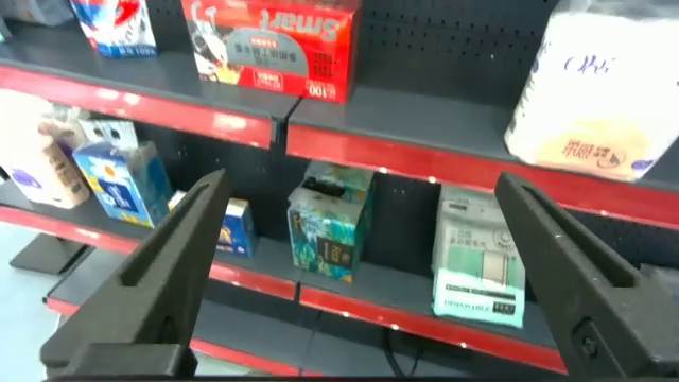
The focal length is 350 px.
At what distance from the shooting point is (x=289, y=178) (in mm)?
834

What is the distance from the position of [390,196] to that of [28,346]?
3.703ft

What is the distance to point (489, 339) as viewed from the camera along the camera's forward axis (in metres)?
0.659

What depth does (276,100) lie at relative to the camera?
487 millimetres

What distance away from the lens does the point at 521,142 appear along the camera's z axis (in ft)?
1.343

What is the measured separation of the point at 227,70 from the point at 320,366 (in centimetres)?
74.9

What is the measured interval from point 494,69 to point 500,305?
43.0 cm

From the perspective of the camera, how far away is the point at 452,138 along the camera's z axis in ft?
1.444

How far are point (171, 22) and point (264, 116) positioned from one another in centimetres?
41.0

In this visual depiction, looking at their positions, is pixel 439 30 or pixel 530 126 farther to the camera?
pixel 439 30

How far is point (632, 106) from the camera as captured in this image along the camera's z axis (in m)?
0.348

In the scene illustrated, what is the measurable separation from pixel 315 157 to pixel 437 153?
15.2 cm

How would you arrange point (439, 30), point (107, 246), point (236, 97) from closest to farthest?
point (236, 97) → point (439, 30) → point (107, 246)

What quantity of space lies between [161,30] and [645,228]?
104.3cm

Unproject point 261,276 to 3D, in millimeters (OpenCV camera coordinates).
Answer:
(-155, 163, 697)

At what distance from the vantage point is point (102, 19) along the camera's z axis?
526mm

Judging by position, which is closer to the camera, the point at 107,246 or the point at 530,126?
the point at 530,126

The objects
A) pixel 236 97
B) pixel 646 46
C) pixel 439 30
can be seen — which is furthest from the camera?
pixel 439 30

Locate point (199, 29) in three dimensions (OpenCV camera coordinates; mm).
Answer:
(-187, -222, 467)

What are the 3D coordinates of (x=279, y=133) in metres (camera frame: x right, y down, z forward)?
(-0.078, -0.080, 0.457)

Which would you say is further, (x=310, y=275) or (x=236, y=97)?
(x=310, y=275)

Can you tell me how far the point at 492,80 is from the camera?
22.43 inches

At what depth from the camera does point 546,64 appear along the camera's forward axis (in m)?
0.357
